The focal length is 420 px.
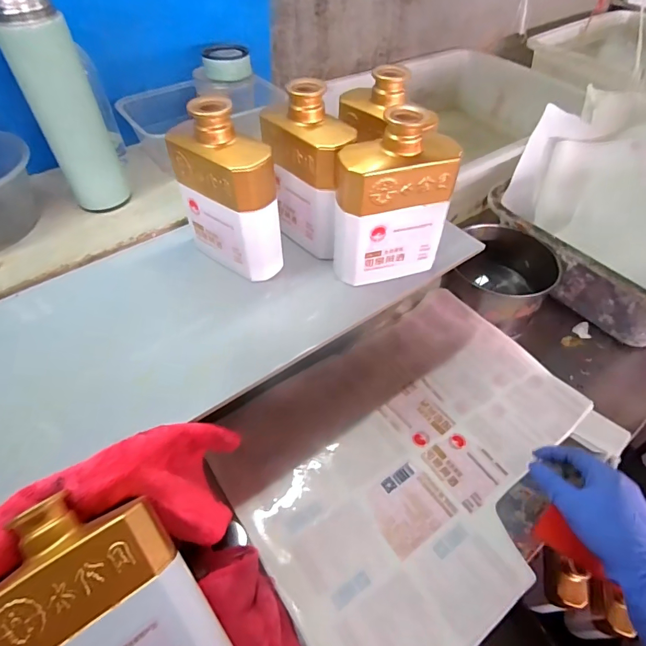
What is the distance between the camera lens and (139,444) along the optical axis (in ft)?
1.029

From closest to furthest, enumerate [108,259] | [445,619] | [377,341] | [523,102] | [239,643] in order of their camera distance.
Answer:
[239,643] < [445,619] < [108,259] < [377,341] < [523,102]

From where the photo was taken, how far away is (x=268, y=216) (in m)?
0.405

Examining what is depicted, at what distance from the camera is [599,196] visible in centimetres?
62.2

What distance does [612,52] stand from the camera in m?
1.166

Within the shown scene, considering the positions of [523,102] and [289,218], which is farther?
[523,102]

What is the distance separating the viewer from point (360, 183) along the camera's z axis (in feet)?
1.169

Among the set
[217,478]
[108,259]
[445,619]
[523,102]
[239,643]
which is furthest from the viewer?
[523,102]

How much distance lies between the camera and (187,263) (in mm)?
511

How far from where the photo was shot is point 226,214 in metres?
0.396

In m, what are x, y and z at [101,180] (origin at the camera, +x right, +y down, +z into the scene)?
(-0.263, -0.169, 0.495)

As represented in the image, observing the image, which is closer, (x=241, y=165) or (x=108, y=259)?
(x=241, y=165)

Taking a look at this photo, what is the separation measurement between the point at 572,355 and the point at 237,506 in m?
0.444

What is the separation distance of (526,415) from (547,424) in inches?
0.92

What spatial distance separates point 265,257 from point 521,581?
15.14 inches

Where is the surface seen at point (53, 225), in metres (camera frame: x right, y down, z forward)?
(-0.322, -0.117, 0.497)

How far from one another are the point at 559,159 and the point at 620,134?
10.0cm

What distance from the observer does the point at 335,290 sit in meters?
0.457

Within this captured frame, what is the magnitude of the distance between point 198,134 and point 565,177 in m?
0.550

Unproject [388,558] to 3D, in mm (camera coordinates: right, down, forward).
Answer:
(61, 219, 387)

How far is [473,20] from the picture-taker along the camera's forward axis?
93.0cm

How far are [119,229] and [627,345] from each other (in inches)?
25.56
